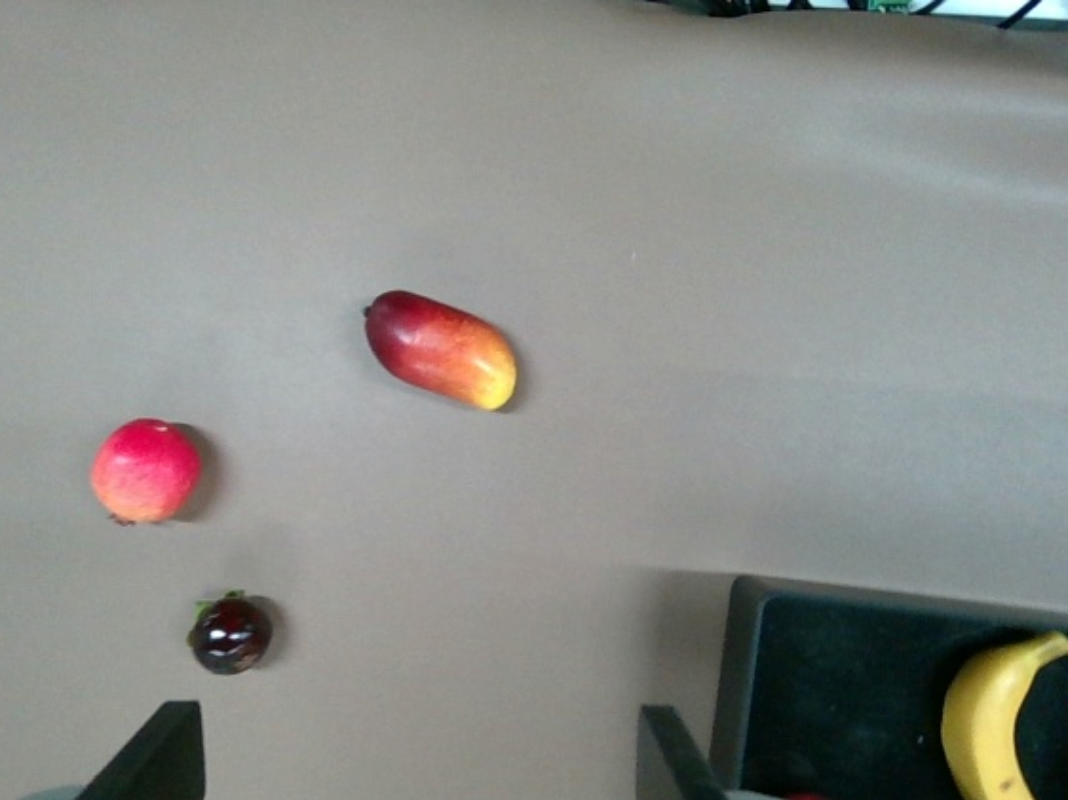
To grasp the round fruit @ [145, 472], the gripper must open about 0.080 m.
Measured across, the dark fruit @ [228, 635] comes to 0.060 m.
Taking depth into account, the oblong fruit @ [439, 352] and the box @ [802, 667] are 0.362 m apart.
